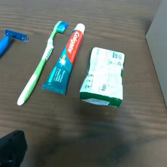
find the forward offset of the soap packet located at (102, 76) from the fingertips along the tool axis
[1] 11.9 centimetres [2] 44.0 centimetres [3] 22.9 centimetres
[1]
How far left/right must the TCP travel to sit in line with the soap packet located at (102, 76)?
Right by 1.4 centimetres
